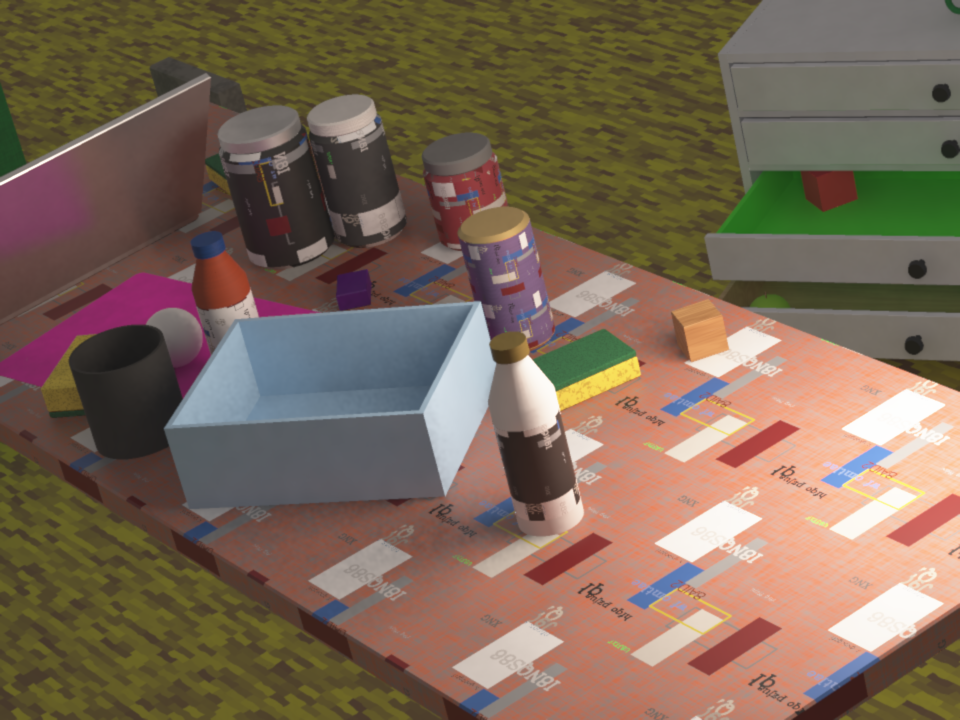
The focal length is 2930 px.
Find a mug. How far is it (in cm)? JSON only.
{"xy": [126, 389], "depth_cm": 261.5}
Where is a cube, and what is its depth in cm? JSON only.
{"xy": [700, 330], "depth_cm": 256.6}
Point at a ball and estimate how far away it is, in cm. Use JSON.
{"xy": [179, 334], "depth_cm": 275.5}
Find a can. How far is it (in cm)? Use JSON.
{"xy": [507, 274], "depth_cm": 261.8}
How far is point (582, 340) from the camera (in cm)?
260.1
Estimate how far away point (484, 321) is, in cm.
259.2
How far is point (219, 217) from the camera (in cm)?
307.6
